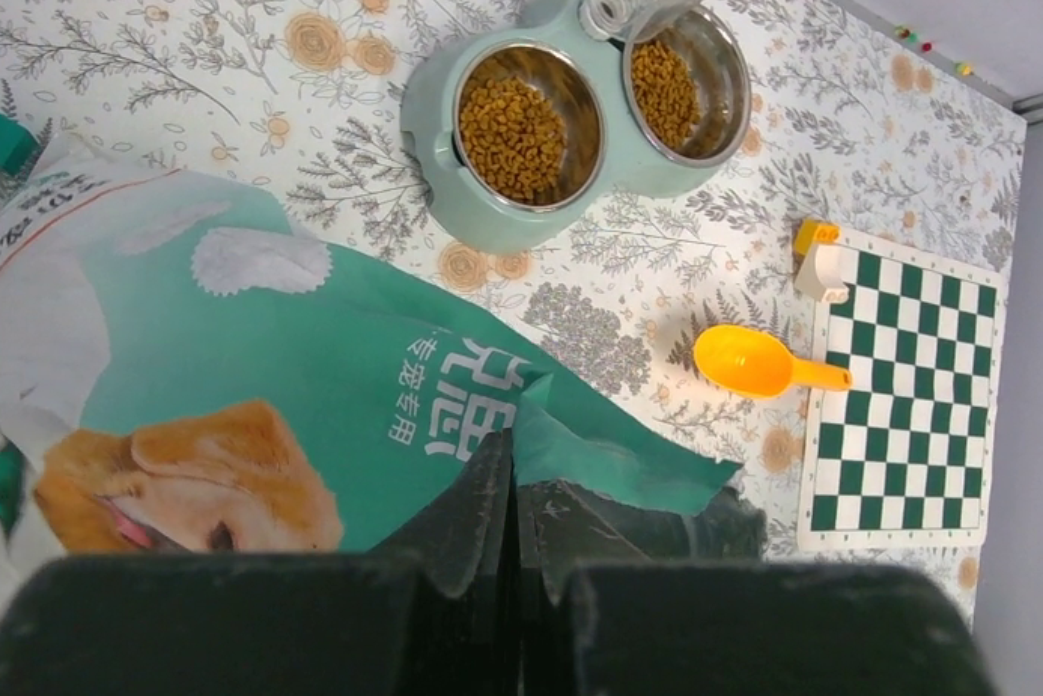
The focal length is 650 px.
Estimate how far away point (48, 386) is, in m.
0.207
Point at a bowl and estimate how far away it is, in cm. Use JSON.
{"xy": [535, 62], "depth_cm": 46.4}
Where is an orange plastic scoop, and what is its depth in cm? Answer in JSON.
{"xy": [747, 362], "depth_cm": 58.5}
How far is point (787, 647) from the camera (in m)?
0.031
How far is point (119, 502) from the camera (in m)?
0.187
